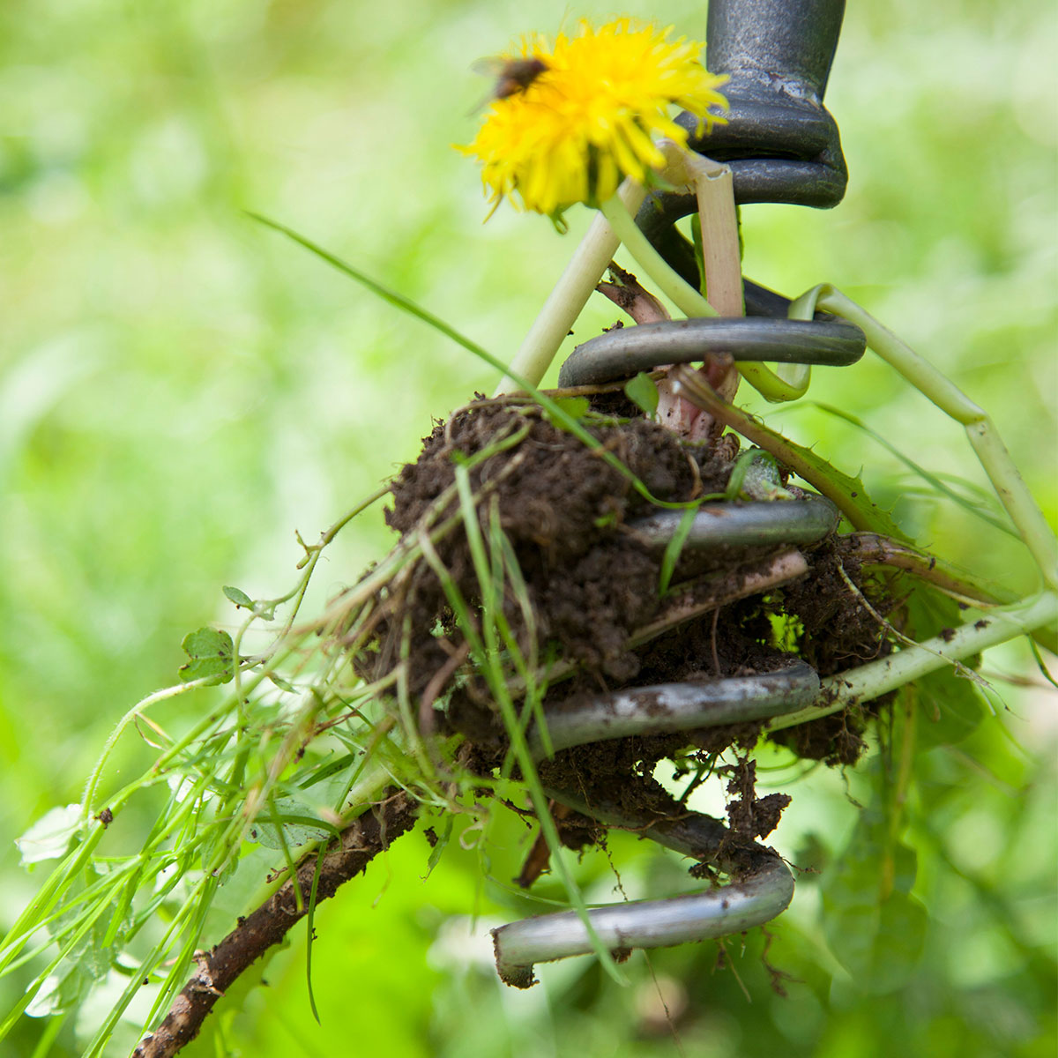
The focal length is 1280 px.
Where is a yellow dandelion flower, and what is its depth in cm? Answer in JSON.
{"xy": [591, 115], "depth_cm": 17.7}
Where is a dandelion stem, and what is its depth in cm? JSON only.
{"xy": [691, 297], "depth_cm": 20.0}
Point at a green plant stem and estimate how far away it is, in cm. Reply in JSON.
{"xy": [568, 296], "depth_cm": 21.4}
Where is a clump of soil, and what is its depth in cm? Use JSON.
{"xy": [599, 599], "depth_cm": 18.1}
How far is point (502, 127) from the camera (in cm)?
18.1
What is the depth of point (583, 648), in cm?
18.1
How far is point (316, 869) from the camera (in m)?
0.219
